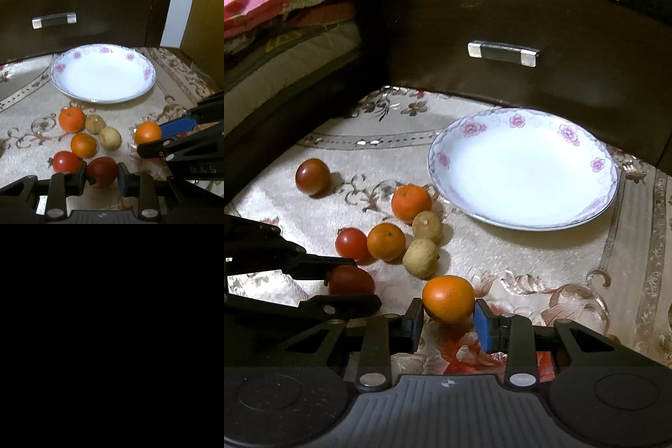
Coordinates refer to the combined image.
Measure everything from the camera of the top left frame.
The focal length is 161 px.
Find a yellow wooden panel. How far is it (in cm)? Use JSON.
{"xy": [219, 22], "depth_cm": 48.1}
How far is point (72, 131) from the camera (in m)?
0.203
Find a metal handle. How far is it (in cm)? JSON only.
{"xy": [54, 20], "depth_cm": 25.5}
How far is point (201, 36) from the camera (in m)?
0.630
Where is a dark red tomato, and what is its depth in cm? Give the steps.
Location: (102, 170)
Edge pixels: (95, 159), (112, 184)
Apparent size = √((112 − 95)² + (184 − 159)²) = 30 px
Actual size ≈ 2.8 cm
Distance = focal length × actual size ÷ apparent size = 161 × 2.8 ÷ 30 = 15.0 cm
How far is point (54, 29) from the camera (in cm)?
28.5
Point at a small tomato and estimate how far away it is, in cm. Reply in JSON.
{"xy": [65, 162], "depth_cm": 16.2}
